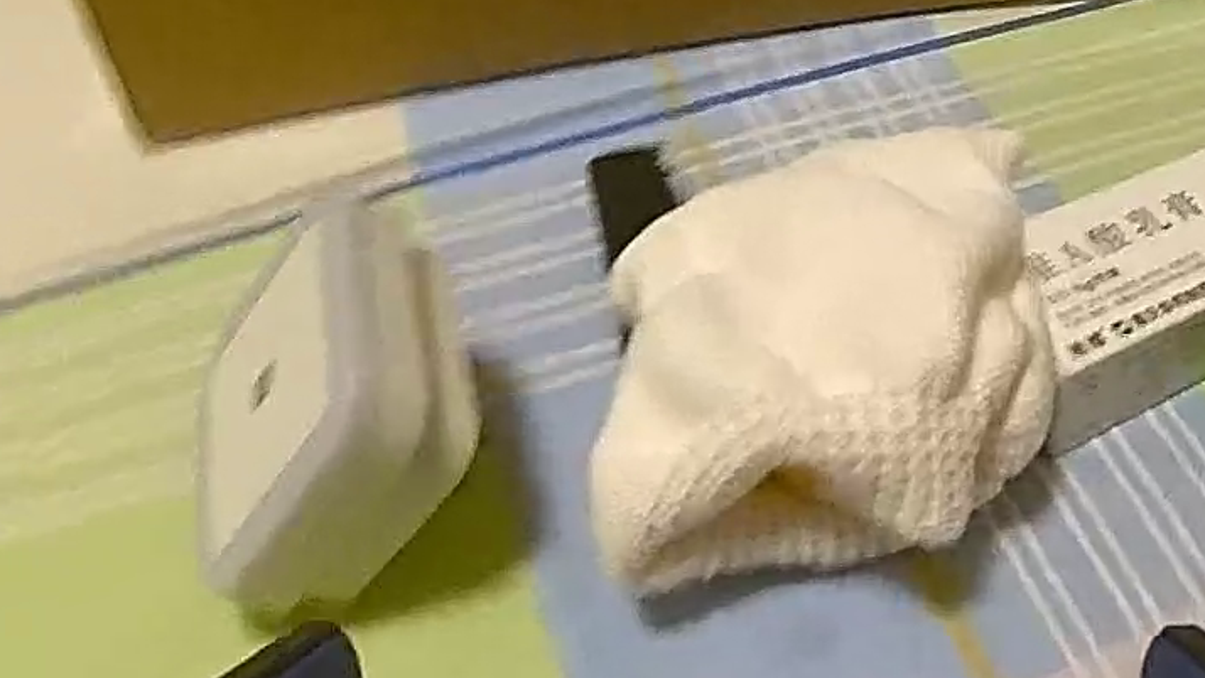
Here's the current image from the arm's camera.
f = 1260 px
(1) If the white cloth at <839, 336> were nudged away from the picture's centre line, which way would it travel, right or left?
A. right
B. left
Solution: A
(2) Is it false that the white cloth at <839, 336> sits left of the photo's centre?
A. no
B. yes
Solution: B
